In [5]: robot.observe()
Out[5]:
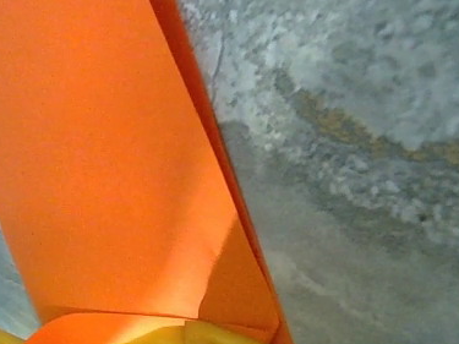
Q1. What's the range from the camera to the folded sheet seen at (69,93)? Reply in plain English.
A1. The camera is separated from the folded sheet seen at (69,93) by 102 mm.

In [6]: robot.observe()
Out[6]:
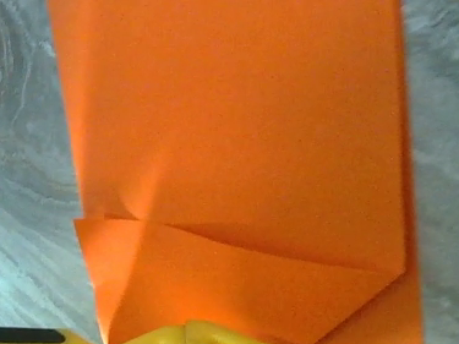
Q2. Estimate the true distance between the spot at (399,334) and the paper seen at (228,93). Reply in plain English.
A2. The straight-line distance between the spot at (399,334) and the paper seen at (228,93) is 56 mm.

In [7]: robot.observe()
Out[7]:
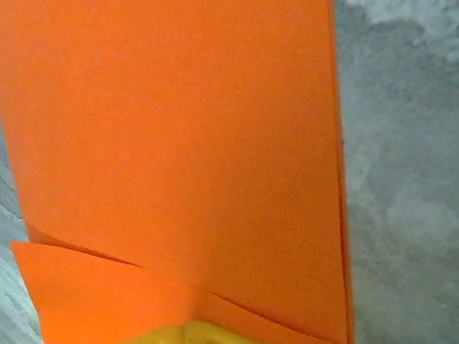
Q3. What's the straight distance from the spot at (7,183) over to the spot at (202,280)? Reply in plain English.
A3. Going straight from the spot at (7,183) to the spot at (202,280) covers 84 mm.

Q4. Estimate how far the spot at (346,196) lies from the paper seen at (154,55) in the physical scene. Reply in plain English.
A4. The paper seen at (154,55) and the spot at (346,196) are 41 mm apart.

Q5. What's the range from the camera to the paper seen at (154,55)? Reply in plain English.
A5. In this image, the depth of the paper seen at (154,55) is roughly 83 mm.

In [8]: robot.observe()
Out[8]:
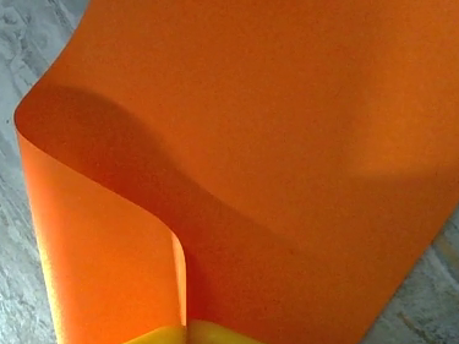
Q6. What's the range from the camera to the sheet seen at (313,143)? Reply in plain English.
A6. The distance between the lens and the sheet seen at (313,143) is 91 mm.

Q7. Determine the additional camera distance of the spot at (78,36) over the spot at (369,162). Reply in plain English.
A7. Seen from the camera, the spot at (78,36) lies further off than the spot at (369,162) by about 31 mm.

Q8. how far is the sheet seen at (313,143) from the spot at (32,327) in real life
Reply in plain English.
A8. The spot at (32,327) and the sheet seen at (313,143) sit about 99 mm from each other.

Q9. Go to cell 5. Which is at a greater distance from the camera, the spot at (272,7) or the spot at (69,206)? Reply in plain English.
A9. Checking the spot at (272,7) against the spot at (69,206), the farther from the camera turns out to be the spot at (69,206).

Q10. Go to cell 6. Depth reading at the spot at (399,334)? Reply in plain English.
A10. The range from the camera to the spot at (399,334) is 86 mm.

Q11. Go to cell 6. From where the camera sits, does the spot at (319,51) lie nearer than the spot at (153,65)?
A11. Yes.

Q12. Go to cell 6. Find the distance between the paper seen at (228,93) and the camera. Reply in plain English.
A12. From the lens, the paper seen at (228,93) is about 101 mm away.

